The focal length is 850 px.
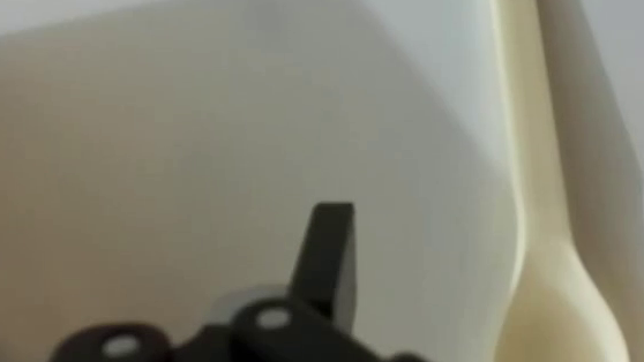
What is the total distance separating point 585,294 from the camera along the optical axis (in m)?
0.206

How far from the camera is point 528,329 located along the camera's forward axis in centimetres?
20.9

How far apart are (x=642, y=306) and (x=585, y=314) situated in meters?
0.020

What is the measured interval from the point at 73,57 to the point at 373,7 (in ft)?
0.235

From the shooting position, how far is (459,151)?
0.211 m

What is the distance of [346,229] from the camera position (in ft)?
0.474

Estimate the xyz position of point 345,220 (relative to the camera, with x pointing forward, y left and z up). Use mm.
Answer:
(148, -4, -7)

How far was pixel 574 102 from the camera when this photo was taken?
0.690 ft

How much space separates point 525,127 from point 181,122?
0.274 feet

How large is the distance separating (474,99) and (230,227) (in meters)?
0.068

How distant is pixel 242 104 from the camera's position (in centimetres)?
20.8

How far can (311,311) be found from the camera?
0.389 ft

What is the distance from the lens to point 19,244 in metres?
0.210

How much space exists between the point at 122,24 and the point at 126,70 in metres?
0.011

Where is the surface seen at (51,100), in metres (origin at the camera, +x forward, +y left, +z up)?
(0.207, 0.063, 0.019)

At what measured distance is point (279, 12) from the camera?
206mm

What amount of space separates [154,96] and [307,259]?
0.088m

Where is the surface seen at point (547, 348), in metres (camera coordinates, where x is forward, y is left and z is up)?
(0.211, -0.057, -0.043)
